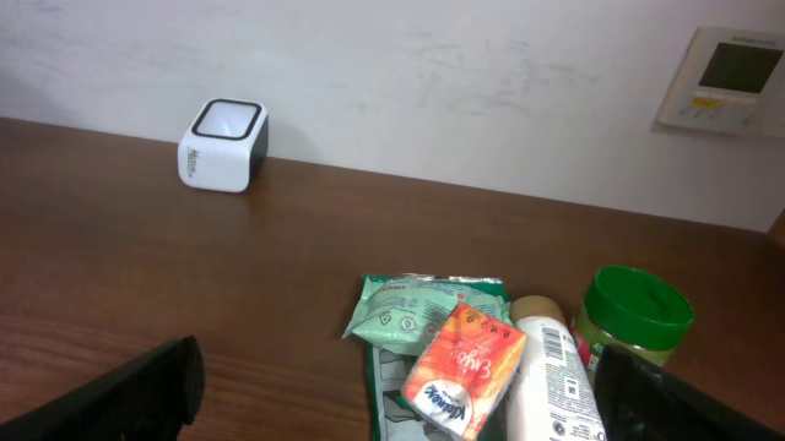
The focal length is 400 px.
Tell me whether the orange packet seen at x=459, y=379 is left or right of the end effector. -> Right
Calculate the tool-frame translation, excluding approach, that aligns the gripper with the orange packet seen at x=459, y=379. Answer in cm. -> 4.3 cm to the right, then 12.0 cm down
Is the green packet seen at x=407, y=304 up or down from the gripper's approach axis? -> Down
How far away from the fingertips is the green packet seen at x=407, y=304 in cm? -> Approx. 22.0 cm
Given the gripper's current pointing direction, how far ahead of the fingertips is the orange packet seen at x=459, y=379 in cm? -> Approx. 11.0 cm
